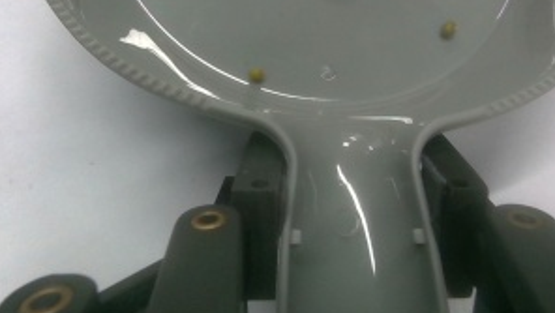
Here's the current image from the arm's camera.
Q1. What's the straight distance from pixel (x=293, y=297) over to pixel (x=209, y=2) in centimeters?
A1. 10.0 centimetres.

Q2. How much deeper does pixel (x=293, y=44) sit in the image than pixel (x=293, y=297) in centimeters?
A2. 5.1 centimetres.

Q3. From the camera's point of view, how much farther is pixel (x=21, y=27) than pixel (x=347, y=177) in centimeters?
A3. 6.3 centimetres.

Q4. How far off is pixel (x=252, y=177) from whoever took this picture in centimeters?
A4. 7.8 centimetres.

